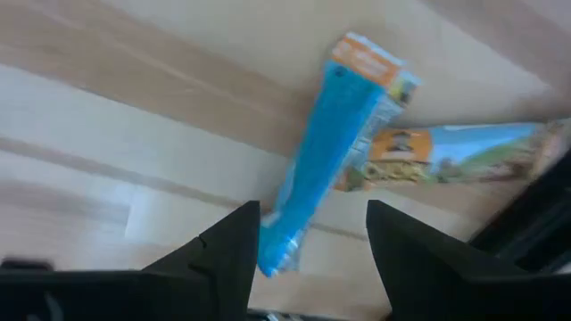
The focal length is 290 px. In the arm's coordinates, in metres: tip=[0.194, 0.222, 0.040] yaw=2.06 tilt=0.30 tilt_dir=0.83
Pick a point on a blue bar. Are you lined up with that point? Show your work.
Blue bar: pixel (314, 165)
Spot straight below the gripper: (302, 159)
Error right in the picture ≈ 0.005 m
Error up in the picture ≈ -0.001 m
Picture right, in the arm's axes = (cos(yaw), sin(yaw)) = (cos(2.06), sin(2.06)) = (-0.470, 0.883)
Picture up, in the arm's axes = (-sin(yaw), cos(yaw)) = (-0.883, -0.470)
Move = error right * picture right + error up * picture up = 0.005 * (-0.470, 0.883) + (-0.001) * (-0.883, -0.470) = (-0.001, 0.005) m
Target = tip + move = (0.194, 0.222) + (-0.001, 0.005) = (0.193, 0.227) m
Length of the move = sqrt((-0.001)^2 + 0.005^2) = 0.005 m
Lined up (within 0.02 m)? 0.005 < 0.02, so yes
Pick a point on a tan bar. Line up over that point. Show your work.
Tan bar: pixel (464, 152)
Spot straight below the gripper: (302, 159)
Error right in the picture ≈ 0.089 m
Error up in the picture ≈ -0.008 m (measured in the arm's xy plane; from this camera angle, the point appears above the landing spot)
Picture right, in the arm's axes = (cos(yaw), sin(yaw)) = (cos(2.06), sin(2.06)) = (-0.470, 0.883)
Picture up, in the arm's axes = (-sin(yaw), cos(yaw)) = (-0.883, -0.470)
Move = error right * picture right + error up * picture up = 0.089 * (-0.470, 0.883) + (-0.008) * (-0.883, -0.470) = (-0.035, 0.082) m
Target = tip + move = (0.194, 0.222) + (-0.035, 0.082) = (0.159, 0.304) m
Length of the move = sqrt((-0.035)^2 + 0.082^2) = 0.089 m
Lined up to begin with (within 0.02 m)? 0.089 >= 0.02, so no
